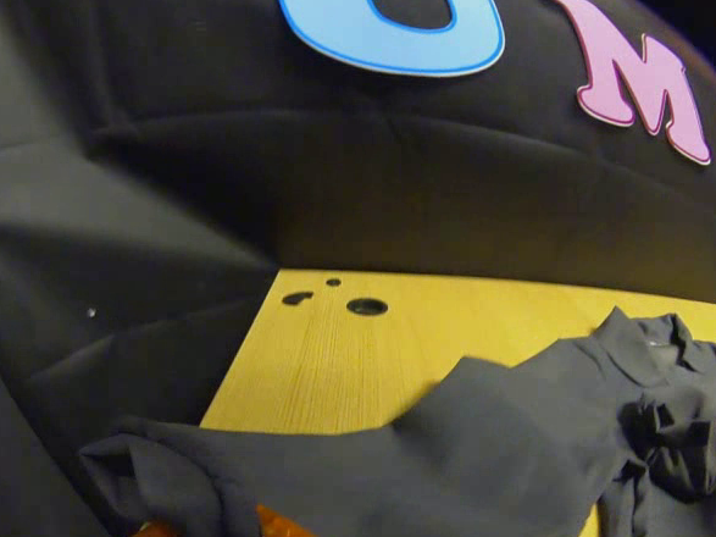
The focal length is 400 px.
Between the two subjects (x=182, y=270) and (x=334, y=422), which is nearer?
(x=334, y=422)

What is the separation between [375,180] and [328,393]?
338 millimetres

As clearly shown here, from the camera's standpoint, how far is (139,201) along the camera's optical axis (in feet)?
1.609

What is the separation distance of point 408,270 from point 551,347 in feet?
0.928

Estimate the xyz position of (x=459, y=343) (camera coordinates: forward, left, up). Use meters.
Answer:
(0.436, -0.120, -0.090)

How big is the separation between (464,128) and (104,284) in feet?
1.834

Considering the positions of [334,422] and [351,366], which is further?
[351,366]

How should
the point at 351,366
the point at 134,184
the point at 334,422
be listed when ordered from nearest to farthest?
1. the point at 334,422
2. the point at 351,366
3. the point at 134,184

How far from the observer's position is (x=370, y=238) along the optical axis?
23.76 inches

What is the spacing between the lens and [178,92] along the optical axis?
1.398ft

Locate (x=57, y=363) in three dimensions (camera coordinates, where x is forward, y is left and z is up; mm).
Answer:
(413, 415, -141)

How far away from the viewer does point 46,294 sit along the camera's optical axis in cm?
40.5

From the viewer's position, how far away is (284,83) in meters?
0.440

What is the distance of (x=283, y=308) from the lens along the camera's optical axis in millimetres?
507

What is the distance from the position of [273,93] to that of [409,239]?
1.001 ft

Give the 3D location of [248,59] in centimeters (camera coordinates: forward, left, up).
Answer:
(41.6, 10.5, 30.4)

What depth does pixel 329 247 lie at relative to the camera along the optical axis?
61.2 centimetres

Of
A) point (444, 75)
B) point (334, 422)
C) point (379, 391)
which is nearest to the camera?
point (334, 422)

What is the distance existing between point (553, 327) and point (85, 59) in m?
0.744

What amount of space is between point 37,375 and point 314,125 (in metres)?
0.549

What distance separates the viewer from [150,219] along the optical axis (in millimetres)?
502

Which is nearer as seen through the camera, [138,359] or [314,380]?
[314,380]

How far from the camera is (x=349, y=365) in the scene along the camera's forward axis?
1.248 ft
